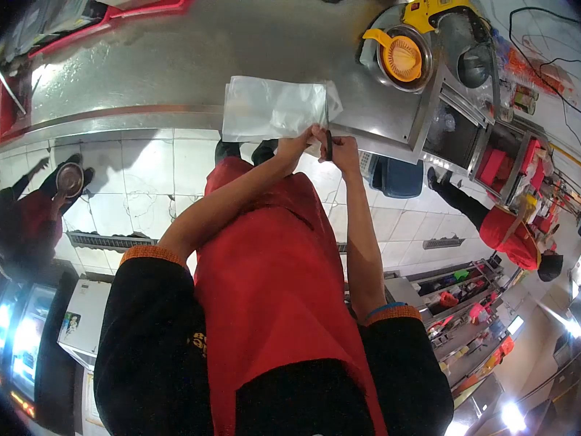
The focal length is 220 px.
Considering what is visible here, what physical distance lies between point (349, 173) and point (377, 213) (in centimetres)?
164.3

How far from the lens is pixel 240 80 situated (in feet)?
1.471

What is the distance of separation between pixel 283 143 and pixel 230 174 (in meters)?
0.155

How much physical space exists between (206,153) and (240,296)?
4.030ft

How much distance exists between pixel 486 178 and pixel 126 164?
2.734 metres

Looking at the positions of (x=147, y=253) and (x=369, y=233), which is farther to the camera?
(x=369, y=233)

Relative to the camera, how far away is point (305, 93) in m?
0.483

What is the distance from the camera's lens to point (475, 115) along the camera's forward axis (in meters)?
0.661

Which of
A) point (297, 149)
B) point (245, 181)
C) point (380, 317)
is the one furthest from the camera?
point (297, 149)

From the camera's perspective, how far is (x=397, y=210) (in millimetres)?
2013

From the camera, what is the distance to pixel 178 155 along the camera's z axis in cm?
126.6

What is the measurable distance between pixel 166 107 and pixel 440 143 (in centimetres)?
119.1

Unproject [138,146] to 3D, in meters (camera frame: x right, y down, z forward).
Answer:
(-0.996, -0.465, 1.160)

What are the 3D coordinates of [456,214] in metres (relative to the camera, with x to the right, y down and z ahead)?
(2.140, -0.051, 2.315)

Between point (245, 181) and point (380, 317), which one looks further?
point (245, 181)

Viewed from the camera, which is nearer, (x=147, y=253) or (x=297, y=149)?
(x=147, y=253)

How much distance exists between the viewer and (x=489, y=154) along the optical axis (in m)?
1.201

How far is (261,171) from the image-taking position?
0.446 metres

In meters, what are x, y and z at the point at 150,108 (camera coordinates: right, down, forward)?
(-0.349, -0.269, 0.424)

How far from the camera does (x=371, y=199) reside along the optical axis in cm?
185.3

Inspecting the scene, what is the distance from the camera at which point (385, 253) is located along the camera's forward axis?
234.2cm

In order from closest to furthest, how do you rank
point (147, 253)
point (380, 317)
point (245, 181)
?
1. point (147, 253)
2. point (380, 317)
3. point (245, 181)

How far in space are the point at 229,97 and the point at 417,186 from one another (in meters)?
1.158
